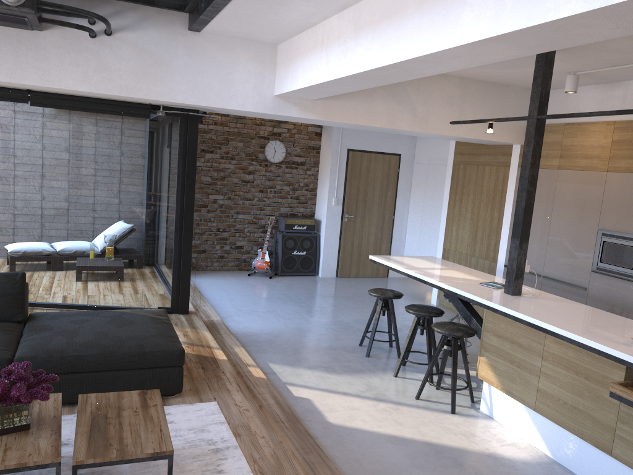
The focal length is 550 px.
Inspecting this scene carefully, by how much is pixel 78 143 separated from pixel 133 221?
35.7 inches

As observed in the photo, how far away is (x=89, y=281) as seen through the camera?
5.49 m

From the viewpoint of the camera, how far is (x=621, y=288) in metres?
5.10

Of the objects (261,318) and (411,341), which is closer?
(411,341)

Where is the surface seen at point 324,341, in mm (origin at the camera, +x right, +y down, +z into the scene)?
(88, 1005, 5756)

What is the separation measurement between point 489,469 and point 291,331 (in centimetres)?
289

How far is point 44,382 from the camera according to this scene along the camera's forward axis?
2467mm

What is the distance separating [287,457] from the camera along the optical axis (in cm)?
305

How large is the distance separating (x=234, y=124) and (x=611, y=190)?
5.45 m

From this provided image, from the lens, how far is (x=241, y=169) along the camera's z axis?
872 cm

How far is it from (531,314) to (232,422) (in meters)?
2.18

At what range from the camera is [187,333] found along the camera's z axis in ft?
16.5

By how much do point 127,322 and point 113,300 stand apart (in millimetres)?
1732

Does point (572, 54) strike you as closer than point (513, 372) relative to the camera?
No

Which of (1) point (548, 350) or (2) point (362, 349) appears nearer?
(1) point (548, 350)

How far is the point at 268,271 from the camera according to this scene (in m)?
8.63

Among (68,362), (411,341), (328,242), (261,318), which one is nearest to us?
(68,362)

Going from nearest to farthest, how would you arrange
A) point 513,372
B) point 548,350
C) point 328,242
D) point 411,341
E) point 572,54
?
point 548,350 → point 513,372 → point 572,54 → point 411,341 → point 328,242

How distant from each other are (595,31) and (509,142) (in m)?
4.22

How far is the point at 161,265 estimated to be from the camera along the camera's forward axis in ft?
18.2

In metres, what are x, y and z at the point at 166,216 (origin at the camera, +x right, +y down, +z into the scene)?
(-1.50, -0.29, 5.47)

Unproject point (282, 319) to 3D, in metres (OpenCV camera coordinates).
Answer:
(-0.40, 0.86, 6.44)

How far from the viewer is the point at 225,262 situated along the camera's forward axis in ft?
29.1
